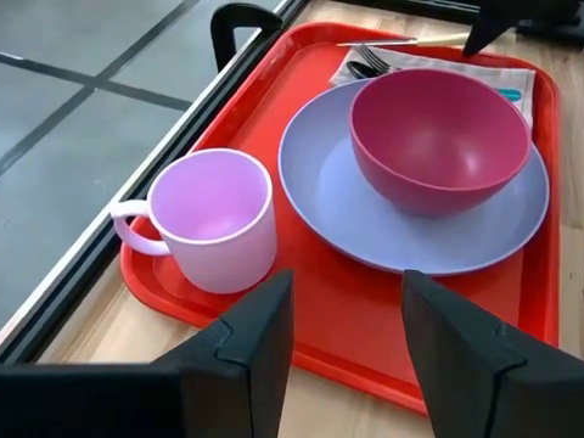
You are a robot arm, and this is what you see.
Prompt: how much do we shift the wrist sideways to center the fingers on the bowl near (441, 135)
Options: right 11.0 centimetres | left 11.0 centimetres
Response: right 11.0 centimetres

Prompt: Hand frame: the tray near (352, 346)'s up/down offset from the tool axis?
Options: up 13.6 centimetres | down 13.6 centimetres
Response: down 13.6 centimetres

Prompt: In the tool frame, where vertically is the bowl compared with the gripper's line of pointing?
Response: Up 0.4 centimetres.

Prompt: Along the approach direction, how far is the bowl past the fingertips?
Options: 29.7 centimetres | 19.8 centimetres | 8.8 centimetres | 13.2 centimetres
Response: 29.7 centimetres

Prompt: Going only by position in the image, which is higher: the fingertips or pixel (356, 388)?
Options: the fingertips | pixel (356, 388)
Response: the fingertips

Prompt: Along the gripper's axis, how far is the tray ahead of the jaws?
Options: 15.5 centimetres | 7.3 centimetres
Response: 15.5 centimetres

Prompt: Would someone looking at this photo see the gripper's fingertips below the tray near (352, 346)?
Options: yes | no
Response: no

